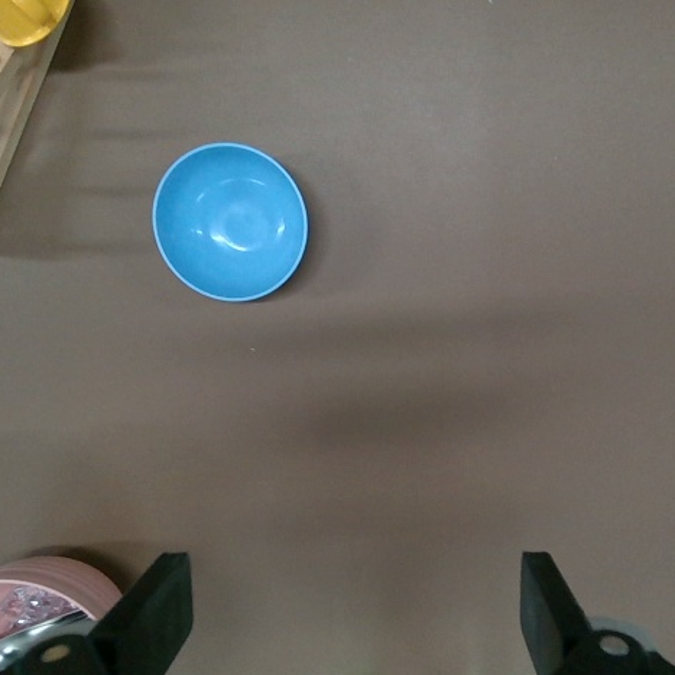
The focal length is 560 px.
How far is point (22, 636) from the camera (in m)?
0.59
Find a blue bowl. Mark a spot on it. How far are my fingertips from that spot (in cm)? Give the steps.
Where the fingertips would meet: pixel (358, 564), depth ≈ 16.4 cm
Blue bowl: pixel (230, 220), depth ≈ 52.2 cm
Forward = object depth - fingertip depth = 52.2 - 16.4 = 35.8 cm
Right of the fingertips ≈ -14.2 cm
Down from the fingertips ≈ -18.6 cm
Straight-line distance = √(forward² + right² + down²) = √(35.8² + (-14.2)² + (-18.6)²) = 42.8 cm
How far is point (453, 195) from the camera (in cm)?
52.6
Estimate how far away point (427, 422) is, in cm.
58.2
